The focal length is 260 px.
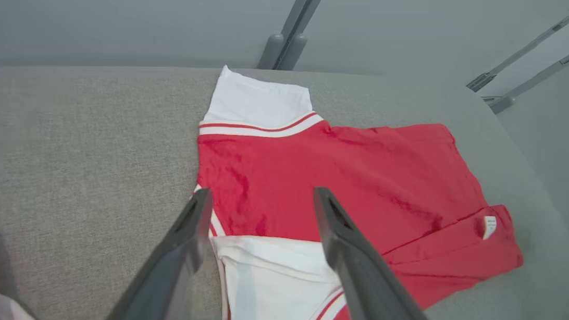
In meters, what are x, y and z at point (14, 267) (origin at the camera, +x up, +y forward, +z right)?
(-0.074, 0.153, -0.187)

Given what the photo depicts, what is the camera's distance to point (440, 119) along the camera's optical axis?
0.485 meters

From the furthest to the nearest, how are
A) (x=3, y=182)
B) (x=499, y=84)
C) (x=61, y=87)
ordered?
1. (x=499, y=84)
2. (x=61, y=87)
3. (x=3, y=182)

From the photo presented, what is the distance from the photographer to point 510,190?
1.563ft

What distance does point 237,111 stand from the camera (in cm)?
29.3

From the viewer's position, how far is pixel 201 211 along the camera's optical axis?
0.090 m

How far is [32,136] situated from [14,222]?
77 millimetres

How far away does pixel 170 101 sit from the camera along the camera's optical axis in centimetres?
27.3

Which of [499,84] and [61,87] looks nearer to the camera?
[61,87]

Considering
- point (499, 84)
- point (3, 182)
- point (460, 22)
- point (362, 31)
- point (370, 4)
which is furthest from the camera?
point (499, 84)

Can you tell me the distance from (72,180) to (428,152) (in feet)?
1.388

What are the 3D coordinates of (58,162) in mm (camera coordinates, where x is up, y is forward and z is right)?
(-2, 198, -190)

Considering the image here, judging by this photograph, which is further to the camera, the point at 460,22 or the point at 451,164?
the point at 460,22

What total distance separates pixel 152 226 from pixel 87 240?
4.7 centimetres

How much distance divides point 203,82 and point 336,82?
214 millimetres

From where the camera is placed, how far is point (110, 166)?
0.696ft

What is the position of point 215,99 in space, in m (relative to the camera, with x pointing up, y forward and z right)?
(0.070, 0.294, -0.080)

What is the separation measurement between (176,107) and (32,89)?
0.134 metres

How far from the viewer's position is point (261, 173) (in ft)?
0.841

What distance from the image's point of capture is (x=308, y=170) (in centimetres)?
28.0

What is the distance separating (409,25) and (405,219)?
678mm

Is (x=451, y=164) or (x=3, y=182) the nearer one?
(x=3, y=182)

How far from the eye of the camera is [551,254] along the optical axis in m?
0.443
